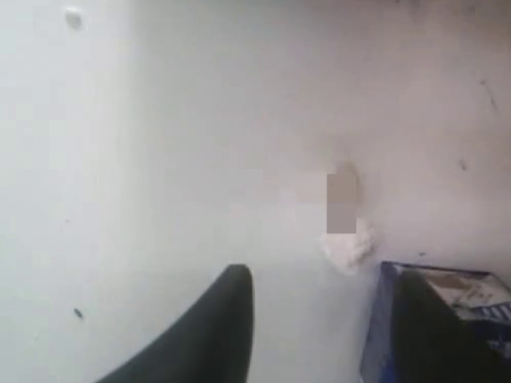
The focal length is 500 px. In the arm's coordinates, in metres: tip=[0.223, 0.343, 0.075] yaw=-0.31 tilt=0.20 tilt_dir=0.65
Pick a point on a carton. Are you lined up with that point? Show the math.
Carton: at (481, 309)
Where the gripper would land: (302, 235)
Gap right in the image ≈ 0.054 m
Gap up in the image ≈ -0.014 m
Image right, in the arm's axes = (cos(yaw), sin(yaw)) = (cos(-0.31), sin(-0.31)) = (0.952, -0.305)
Image up, in the arm's axes = (-sin(yaw), cos(yaw)) = (0.305, 0.952)
Move = gap right × image right + gap up × image up = 0.054 × (0.952, -0.305) + (-0.014) × (0.305, 0.952) = (0.047, -0.030) m
New position = tip + move = (0.223, 0.343) + (0.047, -0.030) = (0.270, 0.313) m
Distance to move = √(0.047² + (-0.030)²) = 0.056 m
Lined up (within 0.02 m)? 0.056 ≥ 0.02, so no
